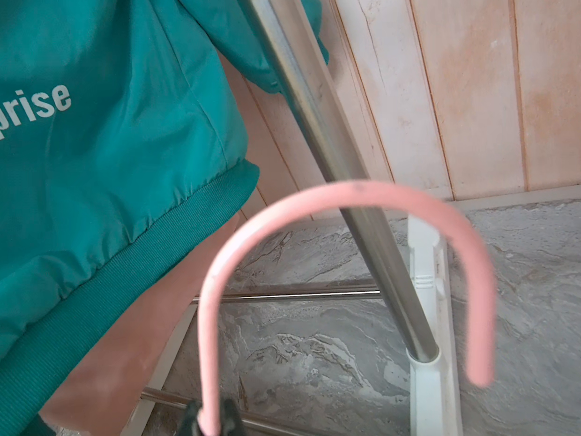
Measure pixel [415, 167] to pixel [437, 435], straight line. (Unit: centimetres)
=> 30.9 cm
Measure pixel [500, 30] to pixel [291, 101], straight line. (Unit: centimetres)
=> 30.3 cm
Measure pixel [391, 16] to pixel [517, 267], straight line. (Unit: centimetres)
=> 27.4 cm
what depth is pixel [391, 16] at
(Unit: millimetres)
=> 380 mm
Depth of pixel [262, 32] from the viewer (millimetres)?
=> 142 mm
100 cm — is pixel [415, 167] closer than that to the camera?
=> Yes
